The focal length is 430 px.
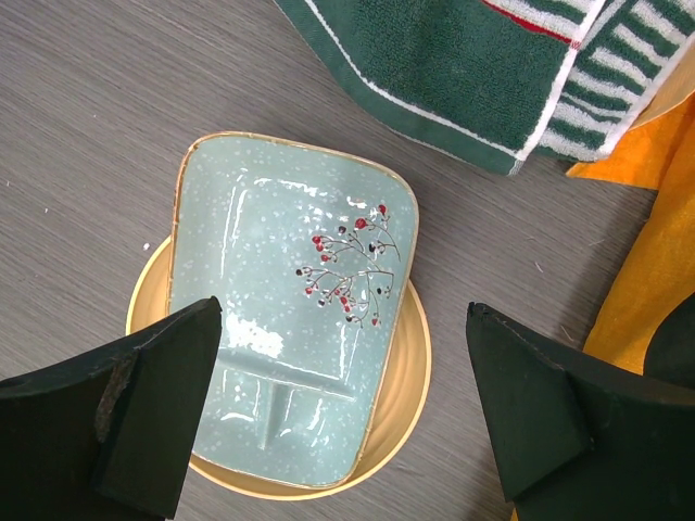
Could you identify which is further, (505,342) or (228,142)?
(228,142)

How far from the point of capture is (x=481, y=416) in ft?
0.939

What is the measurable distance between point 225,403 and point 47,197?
7.74 inches

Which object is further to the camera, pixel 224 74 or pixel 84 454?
pixel 224 74

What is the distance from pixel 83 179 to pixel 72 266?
64 millimetres

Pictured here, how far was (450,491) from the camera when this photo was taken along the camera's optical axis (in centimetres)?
29.5

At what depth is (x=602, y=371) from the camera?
84 mm

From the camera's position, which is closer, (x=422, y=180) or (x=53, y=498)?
(x=53, y=498)

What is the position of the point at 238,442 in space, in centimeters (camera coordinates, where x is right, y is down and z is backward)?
(-7.5, 12.3, -28.6)

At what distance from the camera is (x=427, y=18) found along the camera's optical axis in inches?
8.76

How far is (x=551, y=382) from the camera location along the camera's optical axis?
8.6 cm

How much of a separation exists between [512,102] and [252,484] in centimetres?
28.8

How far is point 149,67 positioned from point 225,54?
0.054 meters

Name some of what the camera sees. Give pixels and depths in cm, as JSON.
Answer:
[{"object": "tan round plate", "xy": [403, 380], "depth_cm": 27.4}, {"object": "grey wood-grain table", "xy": [87, 130], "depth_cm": 29.4}, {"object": "green-and-white striped terry cloth", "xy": [467, 65], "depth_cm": 23.6}]

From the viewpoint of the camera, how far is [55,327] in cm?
31.6

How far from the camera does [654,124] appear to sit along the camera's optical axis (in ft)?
0.810

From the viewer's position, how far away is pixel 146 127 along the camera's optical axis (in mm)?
289

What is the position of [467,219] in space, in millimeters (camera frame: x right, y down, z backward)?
(76, -26, -272)
